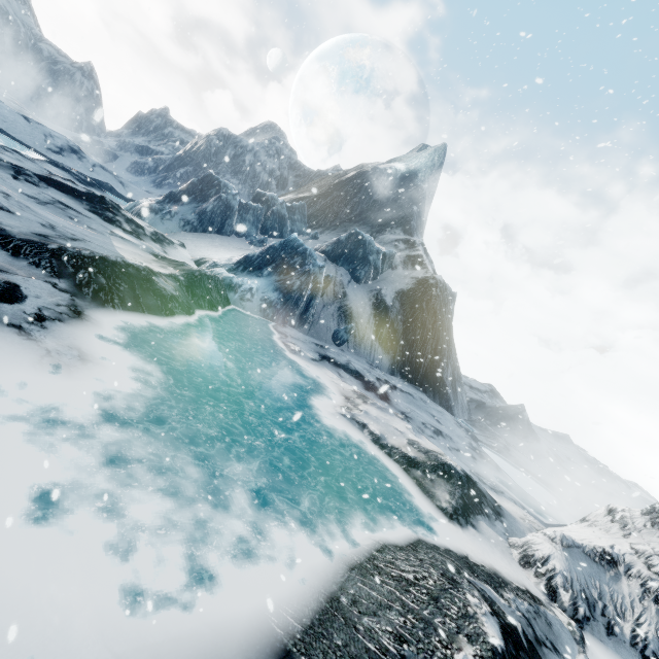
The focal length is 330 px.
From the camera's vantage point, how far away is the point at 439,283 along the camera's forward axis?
3312 centimetres

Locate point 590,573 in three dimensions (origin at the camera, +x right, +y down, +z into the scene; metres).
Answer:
(7.28, 6.79, 9.19)

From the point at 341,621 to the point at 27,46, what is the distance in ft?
404

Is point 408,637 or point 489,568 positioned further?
point 489,568

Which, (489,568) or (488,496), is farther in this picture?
(488,496)

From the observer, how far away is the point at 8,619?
2.94 metres

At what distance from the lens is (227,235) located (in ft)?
107

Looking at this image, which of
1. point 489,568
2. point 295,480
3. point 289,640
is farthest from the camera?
point 489,568

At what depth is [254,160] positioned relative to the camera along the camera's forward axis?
76.5 metres

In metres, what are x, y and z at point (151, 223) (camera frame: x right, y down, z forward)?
(-14.88, -8.84, 27.61)

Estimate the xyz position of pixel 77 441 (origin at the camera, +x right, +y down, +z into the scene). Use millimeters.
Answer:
(-3904, 1732, 5109)

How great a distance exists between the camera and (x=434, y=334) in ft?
102

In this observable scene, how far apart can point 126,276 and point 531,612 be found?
14.1m

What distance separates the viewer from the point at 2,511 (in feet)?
12.2

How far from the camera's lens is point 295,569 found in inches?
199

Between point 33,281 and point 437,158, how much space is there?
196ft

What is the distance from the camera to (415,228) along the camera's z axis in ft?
146

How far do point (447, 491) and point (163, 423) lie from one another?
8.62 meters

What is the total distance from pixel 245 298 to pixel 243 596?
17.8m

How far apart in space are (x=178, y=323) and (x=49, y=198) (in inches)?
436

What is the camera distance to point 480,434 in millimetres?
27984

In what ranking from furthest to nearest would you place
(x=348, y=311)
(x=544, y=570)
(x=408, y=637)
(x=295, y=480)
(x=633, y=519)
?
(x=348, y=311)
(x=633, y=519)
(x=544, y=570)
(x=295, y=480)
(x=408, y=637)

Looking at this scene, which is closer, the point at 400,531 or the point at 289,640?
the point at 289,640
